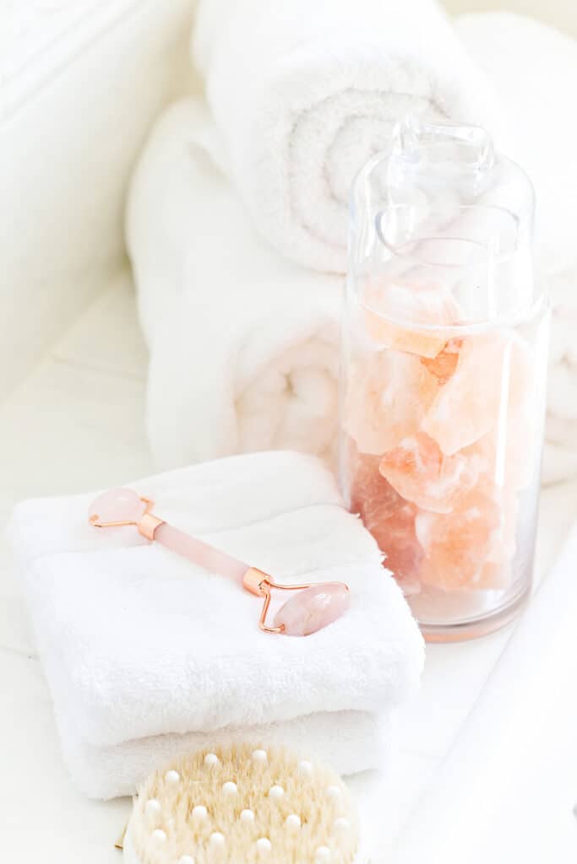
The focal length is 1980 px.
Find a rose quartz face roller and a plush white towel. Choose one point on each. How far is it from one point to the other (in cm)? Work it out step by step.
Rose quartz face roller: at (249, 577), depth: about 96.2 cm
Plush white towel: at (204, 621), depth: about 94.0 cm
Difference across the image: about 2.8 cm
Depth difference = 96.2 - 94.0 = 2.2 cm
Straight-line distance = sqrt(difference across the image^2 + depth difference^2) = sqrt(2.8^2 + 2.2^2) = 3.6 cm
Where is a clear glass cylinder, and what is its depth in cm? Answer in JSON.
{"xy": [447, 376], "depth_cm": 97.8}
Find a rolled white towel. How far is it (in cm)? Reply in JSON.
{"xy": [223, 312], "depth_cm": 109.3}
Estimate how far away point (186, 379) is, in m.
1.099
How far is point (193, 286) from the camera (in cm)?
113.8
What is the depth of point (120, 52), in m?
1.207
